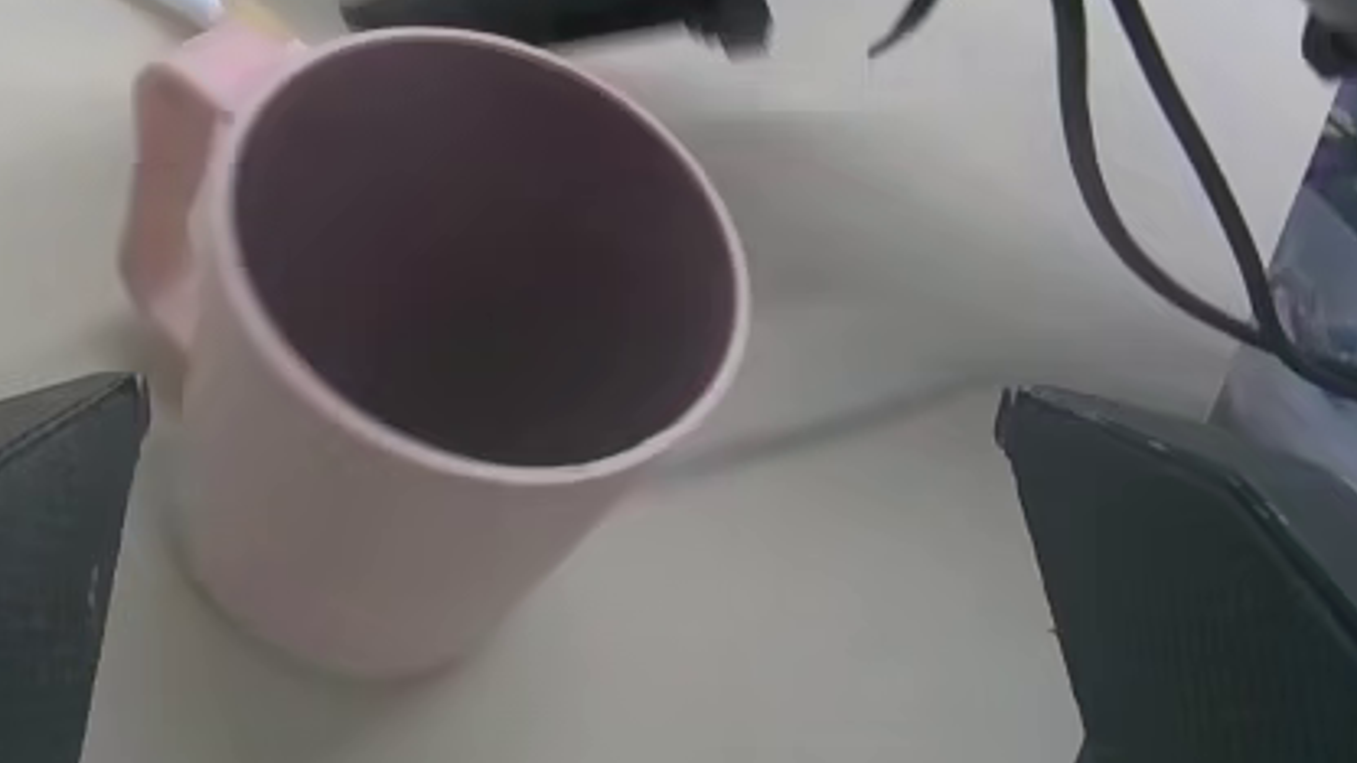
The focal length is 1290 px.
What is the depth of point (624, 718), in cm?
25.7
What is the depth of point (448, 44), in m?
0.204
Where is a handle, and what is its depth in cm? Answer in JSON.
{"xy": [187, 99], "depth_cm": 23.1}
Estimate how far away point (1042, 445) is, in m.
0.099
